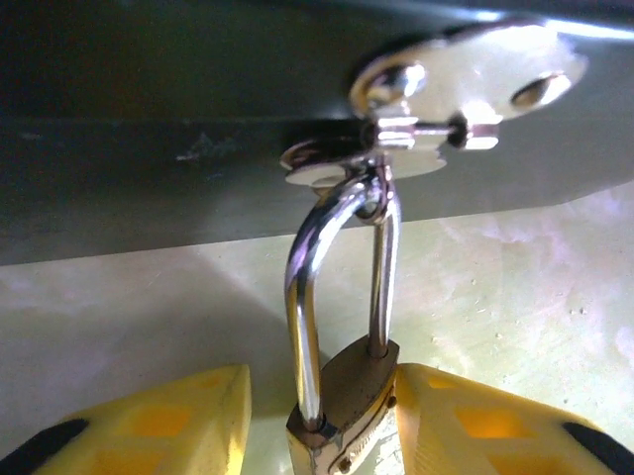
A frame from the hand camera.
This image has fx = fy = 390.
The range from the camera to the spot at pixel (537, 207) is 5.5in.
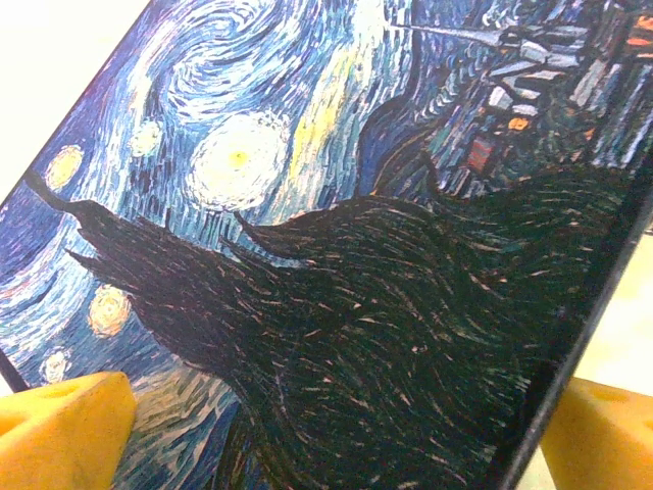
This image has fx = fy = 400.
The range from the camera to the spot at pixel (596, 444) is 3.9in.
